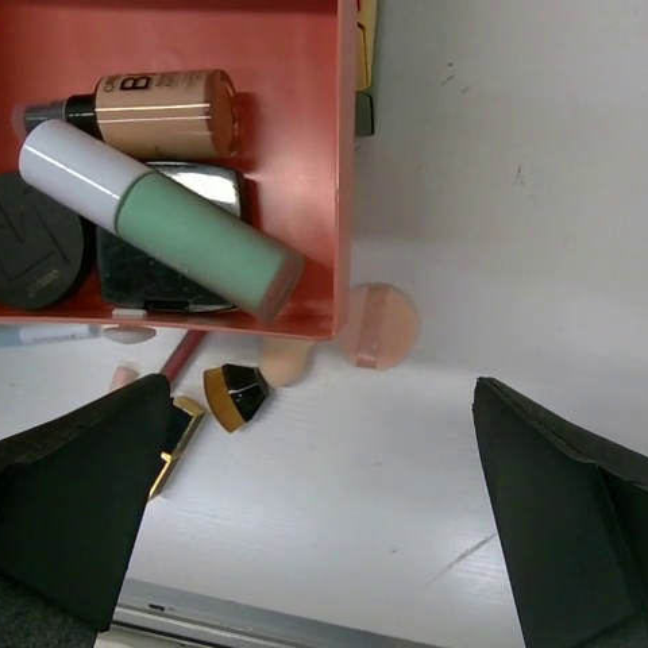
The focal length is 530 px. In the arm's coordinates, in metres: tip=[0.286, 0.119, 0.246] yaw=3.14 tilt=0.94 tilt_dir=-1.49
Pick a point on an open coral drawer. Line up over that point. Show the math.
Open coral drawer: pixel (340, 162)
Going straight down, the gripper lands at: (372, 366)
Gap right in the picture ≈ 0.001 m
Gap up in the picture ≈ 0.079 m
Picture right, in the arm's axes = (cos(yaw), sin(yaw)) = (cos(3.14), sin(3.14)) = (-1.000, 0.002)
Picture up, in the arm's axes = (-sin(yaw), cos(yaw)) = (-0.002, -1.000)
Move = gap right · picture right + gap up · picture up = 0.001 · (-1.000, 0.002) + 0.079 · (-0.002, -1.000) = (-0.001, -0.079) m
Target = tip + move = (0.286, 0.119) + (-0.001, -0.079) = (0.285, 0.040) m
Length of the move = √((-0.001)² + (-0.079)²) = 0.079 m
Already lined up (within 0.02 m)? 0.079 ≥ 0.02, so no
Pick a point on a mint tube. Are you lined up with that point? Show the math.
Mint tube: pixel (159, 203)
Going straight down, the gripper lands at: (372, 366)
Gap right in the picture ≈ -0.070 m
Gap up in the picture ≈ 0.068 m
Picture right, in the arm's axes = (cos(yaw), sin(yaw)) = (cos(3.14), sin(3.14)) = (-1.000, 0.002)
Picture up, in the arm's axes = (-sin(yaw), cos(yaw)) = (-0.002, -1.000)
Move = gap right · picture right + gap up · picture up = -0.070 · (-1.000, 0.002) + 0.068 · (-0.002, -1.000) = (0.070, -0.068) m
Target = tip + move = (0.286, 0.119) + (0.070, -0.068) = (0.356, 0.051) m
Length of the move = √(0.070² + (-0.068)²) = 0.098 m
Lined up (within 0.02 m)? 0.098 ≥ 0.02, so no
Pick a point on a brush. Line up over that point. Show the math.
Brush: pixel (234, 392)
Going straight down, the gripper lands at: (372, 366)
Gap right in the picture ≈ -0.094 m
Gap up in the picture ≈ -0.017 m
Picture right, in the arm's axes = (cos(yaw), sin(yaw)) = (cos(3.14), sin(3.14)) = (-1.000, 0.002)
Picture up, in the arm's axes = (-sin(yaw), cos(yaw)) = (-0.002, -1.000)
Move = gap right · picture right + gap up · picture up = -0.094 · (-1.000, 0.002) + (-0.017) · (-0.002, -1.000) = (0.094, 0.017) m
Target = tip + move = (0.286, 0.119) + (0.094, 0.017) = (0.380, 0.136) m
Length of the move = √(0.094² + 0.017²) = 0.096 m
Already lined up (within 0.02 m)? 0.096 ≥ 0.02, so no
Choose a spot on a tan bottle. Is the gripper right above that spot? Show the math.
Tan bottle: pixel (159, 111)
Going straight down, the gripper lands at: (372, 366)
Gap right in the picture ≈ -0.074 m
Gap up in the picture ≈ 0.107 m
Picture right, in the arm's axes = (cos(yaw), sin(yaw)) = (cos(3.14), sin(3.14)) = (-1.000, 0.002)
Picture up, in the arm's axes = (-sin(yaw), cos(yaw)) = (-0.002, -1.000)
Move = gap right · picture right + gap up · picture up = -0.074 · (-1.000, 0.002) + 0.107 · (-0.002, -1.000) = (0.074, -0.107) m
Target = tip + move = (0.286, 0.119) + (0.074, -0.107) = (0.360, 0.012) m
Length of the move = √(0.074² + (-0.107)²) = 0.130 m
Lined up (within 0.02 m)? 0.130 ≥ 0.02, so no
